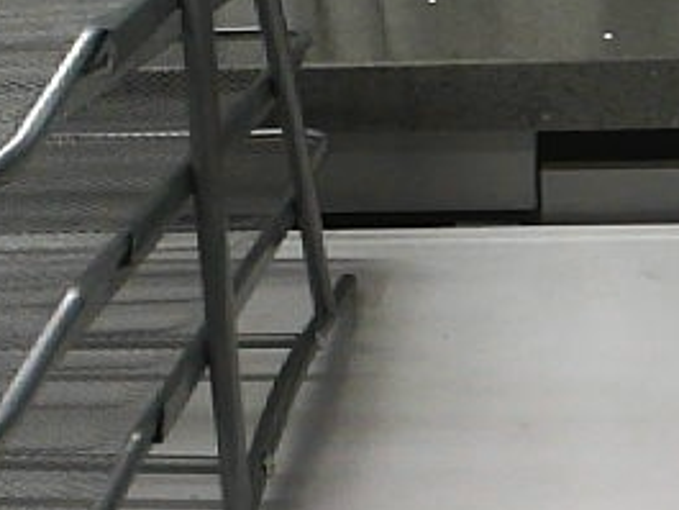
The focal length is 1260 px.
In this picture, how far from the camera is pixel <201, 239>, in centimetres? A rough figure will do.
42 centimetres.
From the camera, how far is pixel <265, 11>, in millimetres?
499 millimetres.
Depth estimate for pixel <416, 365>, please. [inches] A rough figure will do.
22 inches.
